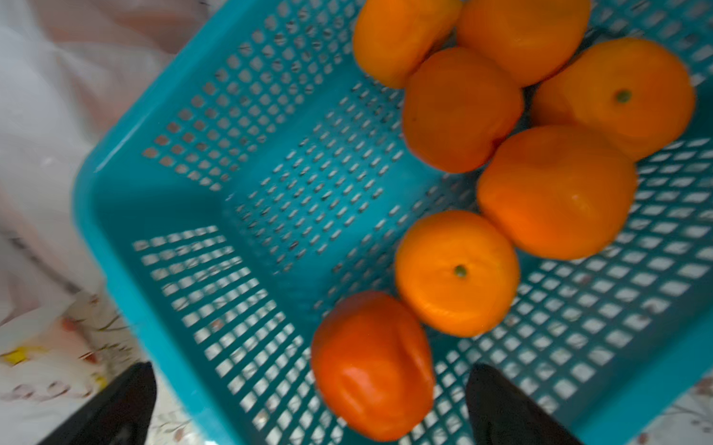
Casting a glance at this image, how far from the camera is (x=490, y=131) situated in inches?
7.80

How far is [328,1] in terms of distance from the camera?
0.652 feet

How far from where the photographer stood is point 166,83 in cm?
16.1

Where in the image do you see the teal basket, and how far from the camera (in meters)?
(167, 167), 0.195 meters

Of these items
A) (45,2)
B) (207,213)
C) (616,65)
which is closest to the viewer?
(45,2)

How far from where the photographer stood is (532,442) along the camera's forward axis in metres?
0.077

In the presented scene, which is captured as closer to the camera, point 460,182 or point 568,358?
point 568,358

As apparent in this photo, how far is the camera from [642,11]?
213 millimetres

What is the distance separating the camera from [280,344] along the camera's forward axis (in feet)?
0.709

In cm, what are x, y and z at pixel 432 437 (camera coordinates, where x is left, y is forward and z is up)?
(-4.0, 19.5, -11.1)

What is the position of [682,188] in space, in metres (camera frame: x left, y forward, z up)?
(-0.175, 0.200, 0.018)

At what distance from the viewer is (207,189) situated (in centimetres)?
23.6

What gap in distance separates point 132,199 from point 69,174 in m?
0.042

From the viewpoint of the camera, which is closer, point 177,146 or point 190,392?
point 190,392

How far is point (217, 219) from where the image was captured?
0.251 m

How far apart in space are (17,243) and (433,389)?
0.366 metres

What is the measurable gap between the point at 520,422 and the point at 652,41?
225 millimetres

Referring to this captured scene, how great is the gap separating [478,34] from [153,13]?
225 mm
